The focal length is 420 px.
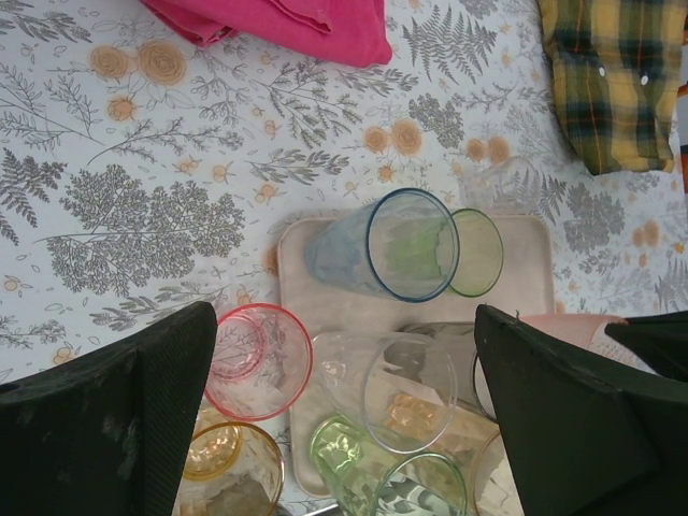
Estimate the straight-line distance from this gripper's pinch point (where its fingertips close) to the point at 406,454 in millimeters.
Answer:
193

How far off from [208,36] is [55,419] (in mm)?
369

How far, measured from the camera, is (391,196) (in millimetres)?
298

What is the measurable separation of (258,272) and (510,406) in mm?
307

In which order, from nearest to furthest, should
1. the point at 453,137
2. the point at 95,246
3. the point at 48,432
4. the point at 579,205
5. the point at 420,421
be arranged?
1. the point at 48,432
2. the point at 420,421
3. the point at 95,246
4. the point at 453,137
5. the point at 579,205

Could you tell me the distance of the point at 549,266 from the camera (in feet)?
1.857

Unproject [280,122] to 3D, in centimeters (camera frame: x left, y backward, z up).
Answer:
(5.9, -41.4, 13.5)

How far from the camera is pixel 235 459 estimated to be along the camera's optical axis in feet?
1.194

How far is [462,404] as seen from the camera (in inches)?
13.51

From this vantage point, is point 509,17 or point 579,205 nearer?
point 509,17

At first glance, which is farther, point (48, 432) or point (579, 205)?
point (579, 205)

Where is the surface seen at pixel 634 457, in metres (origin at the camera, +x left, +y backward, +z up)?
(-0.047, -0.067, -0.032)

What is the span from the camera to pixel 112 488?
0.275 ft

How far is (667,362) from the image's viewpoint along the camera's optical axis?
1.156 feet

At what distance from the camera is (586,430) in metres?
0.080

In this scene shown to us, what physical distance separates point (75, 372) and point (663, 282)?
872 millimetres

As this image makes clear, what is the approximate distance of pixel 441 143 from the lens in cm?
50.4

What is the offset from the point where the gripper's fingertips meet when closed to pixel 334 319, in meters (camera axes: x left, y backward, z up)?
(0.006, -0.276, -0.043)

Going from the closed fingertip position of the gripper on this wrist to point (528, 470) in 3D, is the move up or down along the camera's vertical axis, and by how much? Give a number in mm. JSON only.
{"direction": "down", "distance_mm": 34}

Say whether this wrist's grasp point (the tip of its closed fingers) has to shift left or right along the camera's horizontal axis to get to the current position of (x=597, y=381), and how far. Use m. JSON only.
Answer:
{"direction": "right", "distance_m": 0.048}

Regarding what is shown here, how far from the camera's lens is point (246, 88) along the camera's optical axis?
40.0cm

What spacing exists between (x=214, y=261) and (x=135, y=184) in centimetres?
9.2

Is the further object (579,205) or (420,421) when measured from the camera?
(579,205)

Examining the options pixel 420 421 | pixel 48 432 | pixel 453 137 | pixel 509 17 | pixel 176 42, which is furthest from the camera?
pixel 509 17

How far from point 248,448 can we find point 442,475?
162 millimetres

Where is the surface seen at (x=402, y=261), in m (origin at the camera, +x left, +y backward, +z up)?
(-0.051, -0.346, -0.002)

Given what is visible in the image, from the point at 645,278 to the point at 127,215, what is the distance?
762 millimetres
